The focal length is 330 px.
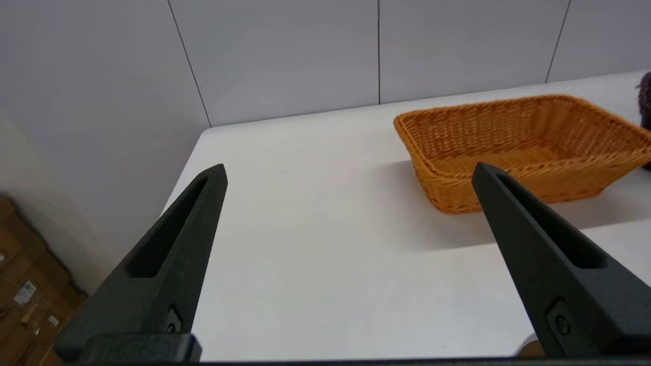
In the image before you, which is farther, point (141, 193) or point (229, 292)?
point (141, 193)

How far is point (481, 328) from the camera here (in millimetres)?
315

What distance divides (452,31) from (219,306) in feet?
2.20

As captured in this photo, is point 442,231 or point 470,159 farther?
point 470,159

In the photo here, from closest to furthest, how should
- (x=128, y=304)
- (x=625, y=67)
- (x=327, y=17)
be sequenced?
(x=128, y=304) < (x=327, y=17) < (x=625, y=67)

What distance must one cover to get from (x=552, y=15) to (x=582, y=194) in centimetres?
45.7

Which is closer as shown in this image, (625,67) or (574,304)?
(574,304)

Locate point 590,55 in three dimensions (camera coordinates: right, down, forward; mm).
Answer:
(587, -299, 734)

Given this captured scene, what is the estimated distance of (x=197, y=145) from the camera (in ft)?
2.25

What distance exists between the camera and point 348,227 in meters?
0.45

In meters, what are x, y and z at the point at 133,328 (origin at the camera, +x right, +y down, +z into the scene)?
(-0.037, 0.026, 0.061)

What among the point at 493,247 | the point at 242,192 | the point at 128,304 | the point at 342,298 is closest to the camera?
the point at 128,304

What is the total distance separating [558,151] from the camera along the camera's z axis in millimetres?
528

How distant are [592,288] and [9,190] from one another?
126.3 centimetres

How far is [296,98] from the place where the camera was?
2.423 feet

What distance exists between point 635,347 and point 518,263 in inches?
1.31

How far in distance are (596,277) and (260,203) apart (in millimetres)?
467

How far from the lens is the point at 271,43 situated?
0.66 m

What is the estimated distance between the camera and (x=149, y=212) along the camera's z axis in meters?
0.92

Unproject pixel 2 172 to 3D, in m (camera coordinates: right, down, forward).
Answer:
(-0.869, -0.041, 0.863)

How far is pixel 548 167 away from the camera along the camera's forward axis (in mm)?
382

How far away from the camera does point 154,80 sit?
27.21 inches

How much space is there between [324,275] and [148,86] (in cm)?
59.0
